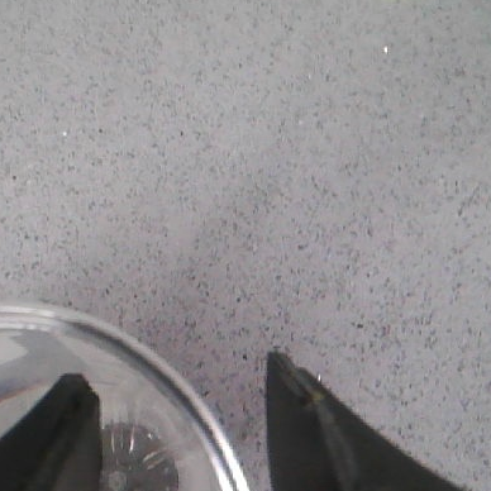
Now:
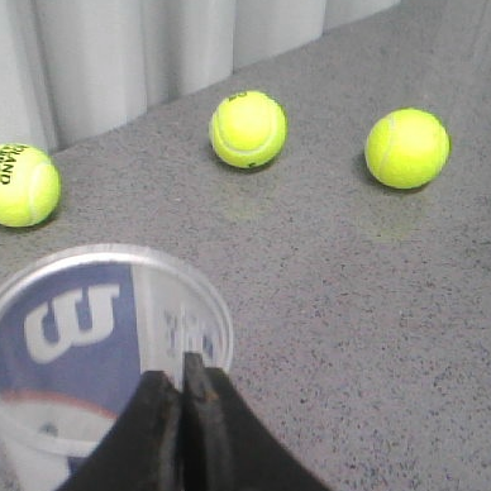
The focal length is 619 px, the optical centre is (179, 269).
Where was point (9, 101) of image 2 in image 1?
out of view
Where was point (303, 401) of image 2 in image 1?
[304, 250]
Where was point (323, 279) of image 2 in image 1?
[328, 74]
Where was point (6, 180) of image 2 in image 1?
out of view
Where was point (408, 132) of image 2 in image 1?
out of view
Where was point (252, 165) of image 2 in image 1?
out of view
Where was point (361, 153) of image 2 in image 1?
out of view
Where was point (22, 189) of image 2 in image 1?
out of view
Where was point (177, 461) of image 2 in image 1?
on the gripper
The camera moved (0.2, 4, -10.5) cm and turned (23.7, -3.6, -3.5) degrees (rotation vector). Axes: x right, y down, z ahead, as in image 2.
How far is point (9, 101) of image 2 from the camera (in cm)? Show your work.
Match in image 1: out of view, so can't triangulate
Estimated depth ≈ 54.1 cm
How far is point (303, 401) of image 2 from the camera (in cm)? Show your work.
Match in image 1: (304, 250)
Lens distortion: small
With the camera's turn undone = (304, 250) rotated by (-23.7, 3.6, 3.5) degrees = (350, 530)
Shift in y = 530 - 401 = 129 px
Pixels from centre = 530 - 269 = 261 px
Depth = (focal length × move down - pixels from centre × move ahead) / shift = (619 × 4 - 261 × (-10.5)) / 129 = (2476 - (-2740.5)) / 129 = 5216.5 / 129 = 40.4 cm
